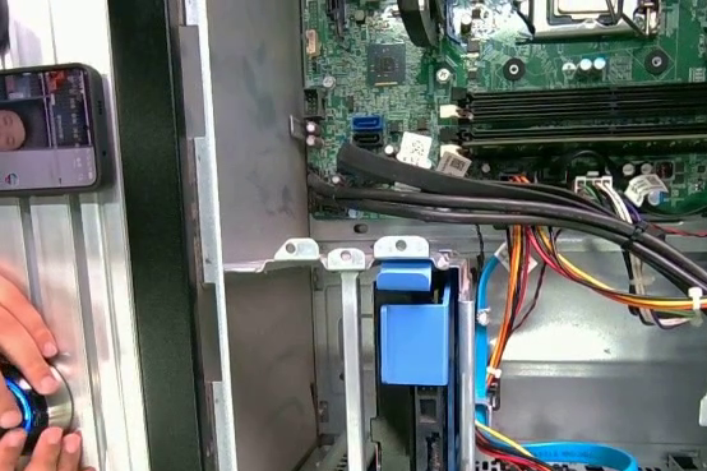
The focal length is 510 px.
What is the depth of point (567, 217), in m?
0.223
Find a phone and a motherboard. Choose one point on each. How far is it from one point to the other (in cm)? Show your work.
Phone: pixel (52, 105), depth ≈ 32.1 cm
Motherboard: pixel (551, 89), depth ≈ 27.1 cm
Offset in the image plane ≈ 30.7 cm
Depth offset = 32.1 − 27.1 = 5.0 cm
Distance = √(offset in the image plane² + depth offset²) = √(30.7² + 5.0²) = 31.1 cm
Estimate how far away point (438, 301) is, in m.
0.166
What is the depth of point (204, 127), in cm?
15.2
